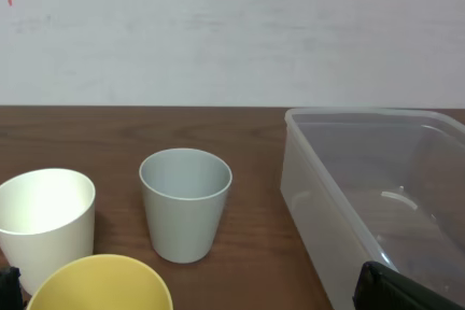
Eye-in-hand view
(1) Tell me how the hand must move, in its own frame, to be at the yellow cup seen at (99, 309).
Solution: Left 5.3 cm, down 11.5 cm and forward 8.9 cm.
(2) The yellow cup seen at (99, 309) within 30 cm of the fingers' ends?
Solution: Yes.
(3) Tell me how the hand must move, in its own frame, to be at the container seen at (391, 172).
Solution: Right 24.8 cm, down 12.3 cm and forward 29.3 cm.
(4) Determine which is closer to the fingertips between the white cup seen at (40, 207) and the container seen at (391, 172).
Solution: white cup
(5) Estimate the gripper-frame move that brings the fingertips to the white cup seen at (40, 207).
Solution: Left 11.9 cm, down 9.3 cm and forward 17.4 cm.
